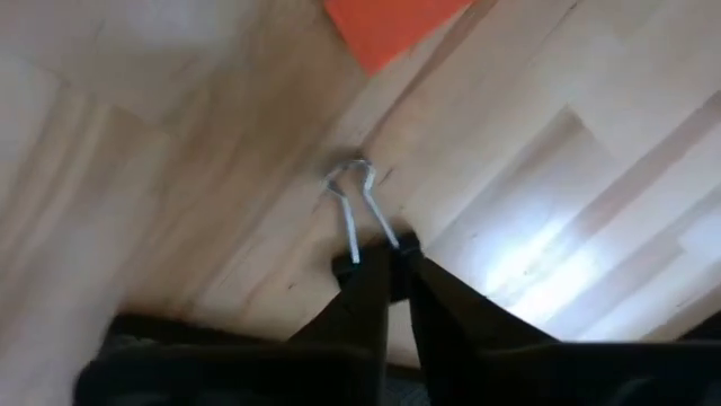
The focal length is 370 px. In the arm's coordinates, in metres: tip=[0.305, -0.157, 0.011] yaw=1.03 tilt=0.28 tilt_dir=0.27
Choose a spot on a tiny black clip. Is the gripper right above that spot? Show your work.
Tiny black clip: at (363, 214)
Going straight down, the gripper lands at: (388, 234)
Offset right in the picture: about -0.009 m
Offset up in the picture: about 0.009 m
Picture right, in the arm's axes = (cos(yaw), sin(yaw)) = (cos(1.03), sin(1.03)) = (0.515, 0.857)
Picture up, in the arm's axes = (-sin(yaw), cos(yaw)) = (-0.857, 0.515)
Move = offset right * picture right + offset up * picture up = -0.009 * (0.515, 0.857) + 0.009 * (-0.857, 0.515) = (-0.012, -0.003) m
New position = tip + move = (0.305, -0.157) + (-0.012, -0.003) = (0.293, -0.160) m
Length of the move = sqrt((-0.012)^2 + (-0.003)^2) = 0.012 m
Lined up (within 0.02 m)? 0.012 < 0.02, so yes
